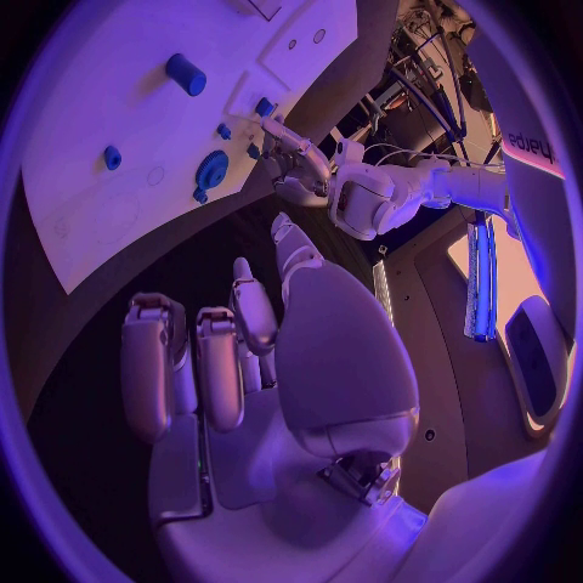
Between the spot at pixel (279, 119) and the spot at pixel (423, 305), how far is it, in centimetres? 220.9cm
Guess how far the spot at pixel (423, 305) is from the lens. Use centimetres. 159.7cm
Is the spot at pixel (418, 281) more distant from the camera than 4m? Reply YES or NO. NO
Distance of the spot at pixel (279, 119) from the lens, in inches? 8.6in
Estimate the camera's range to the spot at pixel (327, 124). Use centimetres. 46.8cm
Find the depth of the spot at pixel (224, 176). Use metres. 0.245m
